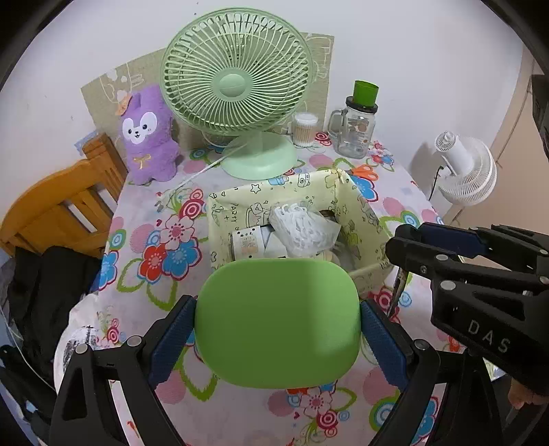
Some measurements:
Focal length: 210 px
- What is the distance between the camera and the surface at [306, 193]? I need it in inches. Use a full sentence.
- From the viewpoint of this photo, the surface at [306, 193] is 11.6 in away.
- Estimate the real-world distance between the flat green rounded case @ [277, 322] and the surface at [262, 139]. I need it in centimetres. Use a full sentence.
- Taking depth into account, the flat green rounded case @ [277, 322] and the surface at [262, 139] are 40.4 cm apart.
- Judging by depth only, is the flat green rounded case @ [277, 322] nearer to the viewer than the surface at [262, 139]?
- yes
